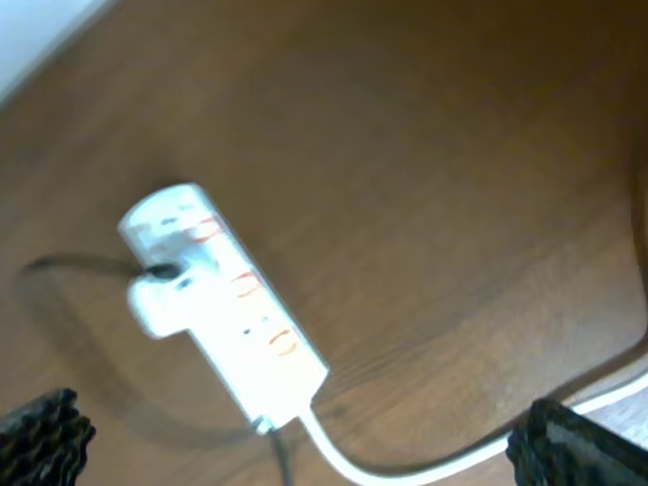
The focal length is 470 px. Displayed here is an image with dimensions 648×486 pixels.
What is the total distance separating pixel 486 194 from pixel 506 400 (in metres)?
0.153

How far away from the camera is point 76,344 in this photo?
404 mm

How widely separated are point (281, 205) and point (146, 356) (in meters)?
0.173

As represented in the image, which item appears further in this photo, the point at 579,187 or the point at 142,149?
the point at 142,149

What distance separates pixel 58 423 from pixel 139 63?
404 mm

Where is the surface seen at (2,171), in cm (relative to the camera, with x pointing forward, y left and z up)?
(43.1, 30.8, 6.9)

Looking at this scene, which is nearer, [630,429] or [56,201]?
[630,429]

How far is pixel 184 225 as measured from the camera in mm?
366

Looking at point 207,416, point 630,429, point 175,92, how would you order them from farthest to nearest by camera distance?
1. point 175,92
2. point 207,416
3. point 630,429

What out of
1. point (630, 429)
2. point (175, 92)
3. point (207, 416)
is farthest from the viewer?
point (175, 92)

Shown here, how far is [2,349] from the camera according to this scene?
1.364 feet

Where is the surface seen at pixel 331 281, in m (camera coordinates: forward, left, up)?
(0.371, -0.006, -0.031)

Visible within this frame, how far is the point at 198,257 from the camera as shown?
341mm

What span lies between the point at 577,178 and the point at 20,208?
1.565 feet

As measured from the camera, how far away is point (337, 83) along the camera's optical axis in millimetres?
383

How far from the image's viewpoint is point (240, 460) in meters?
0.372

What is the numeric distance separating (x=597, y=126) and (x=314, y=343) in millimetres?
266

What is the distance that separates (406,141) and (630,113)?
0.160 metres

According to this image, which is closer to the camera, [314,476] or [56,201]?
[314,476]

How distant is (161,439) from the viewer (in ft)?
1.259

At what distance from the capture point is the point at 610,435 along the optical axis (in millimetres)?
75

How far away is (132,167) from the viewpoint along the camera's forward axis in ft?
1.340

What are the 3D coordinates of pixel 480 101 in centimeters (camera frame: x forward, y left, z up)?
(36.4, -12.1, 10.9)
